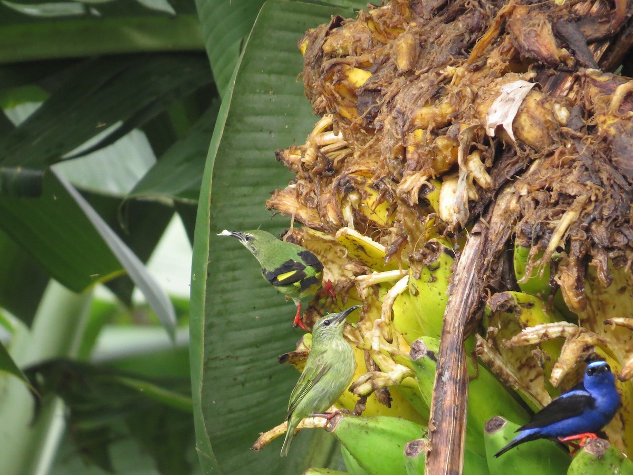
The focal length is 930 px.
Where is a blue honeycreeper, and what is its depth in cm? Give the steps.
Pixel: (574, 410)
Edge pixels: (496, 456), (614, 383)
Apparent size = sqrt((614 - 496)^2 + (456 - 383)^2) = 139 px
Actual size: about 8.8 cm
Depth = focal length * actual size / apparent size = 930 * 8.8 / 139 = 58.9 cm
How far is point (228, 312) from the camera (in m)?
0.875
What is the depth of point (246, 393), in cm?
89.5
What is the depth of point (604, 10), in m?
0.685
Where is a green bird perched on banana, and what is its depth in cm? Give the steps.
Pixel: (322, 372)
Edge pixels: (284, 456), (351, 306)
Apparent size = sqrt((351 - 284)^2 + (456 - 306)^2) = 164 px
Actual size: about 13.4 cm
Depth = focal length * actual size / apparent size = 930 * 13.4 / 164 = 76.0 cm
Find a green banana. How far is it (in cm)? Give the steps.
Pixel: (478, 391)
Edge pixels: (412, 344), (526, 420)
Apparent size = sqrt((526 - 412)^2 + (420 - 344)^2) = 137 px
Actual size: about 9.5 cm
Depth = focal length * actual size / apparent size = 930 * 9.5 / 137 = 64.5 cm
